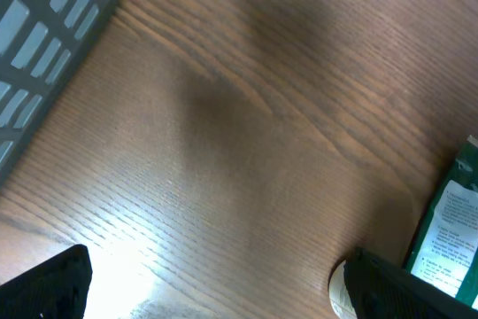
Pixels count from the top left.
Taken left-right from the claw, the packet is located 8.7in to the right.
